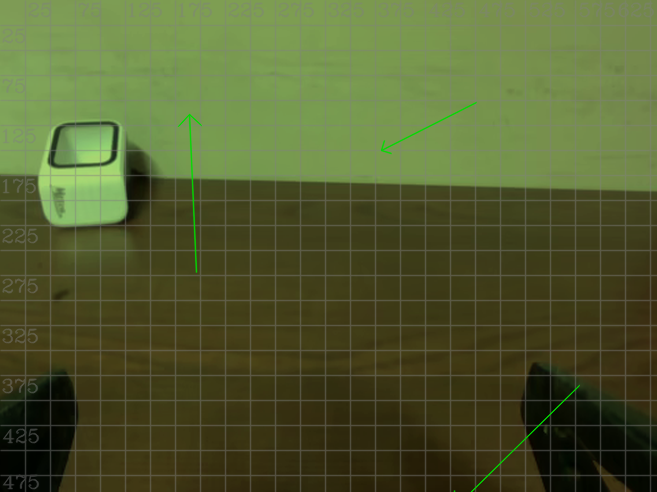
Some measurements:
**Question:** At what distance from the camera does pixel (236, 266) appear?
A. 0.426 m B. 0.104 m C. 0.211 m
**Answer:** A.

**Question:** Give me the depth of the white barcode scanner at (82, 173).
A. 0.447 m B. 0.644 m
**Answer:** A.

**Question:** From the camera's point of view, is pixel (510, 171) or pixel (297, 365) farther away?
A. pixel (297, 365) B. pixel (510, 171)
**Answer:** B.

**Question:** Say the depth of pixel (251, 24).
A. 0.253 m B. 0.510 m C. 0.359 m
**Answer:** B.

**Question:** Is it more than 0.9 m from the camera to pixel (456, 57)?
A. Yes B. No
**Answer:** B.

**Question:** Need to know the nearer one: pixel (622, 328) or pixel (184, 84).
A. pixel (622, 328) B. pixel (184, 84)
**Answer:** A.

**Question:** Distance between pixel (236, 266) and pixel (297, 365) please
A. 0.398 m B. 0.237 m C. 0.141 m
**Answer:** C.

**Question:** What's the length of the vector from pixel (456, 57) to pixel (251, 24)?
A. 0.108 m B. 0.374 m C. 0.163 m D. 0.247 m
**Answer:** D.

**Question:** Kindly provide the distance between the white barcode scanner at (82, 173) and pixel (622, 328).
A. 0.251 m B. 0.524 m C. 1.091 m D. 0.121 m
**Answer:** B.

